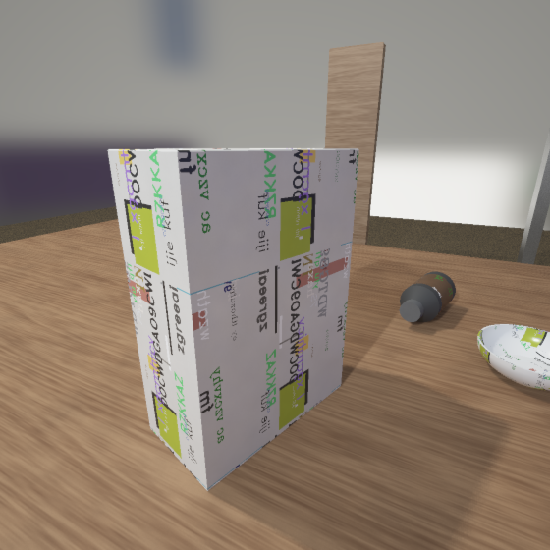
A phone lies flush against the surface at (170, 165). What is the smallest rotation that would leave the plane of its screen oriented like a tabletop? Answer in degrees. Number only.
90

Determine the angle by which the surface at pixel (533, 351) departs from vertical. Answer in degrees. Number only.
49

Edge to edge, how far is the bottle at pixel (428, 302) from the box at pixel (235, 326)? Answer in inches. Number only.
6.8

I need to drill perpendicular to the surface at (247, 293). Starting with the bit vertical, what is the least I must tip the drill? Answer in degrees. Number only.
90

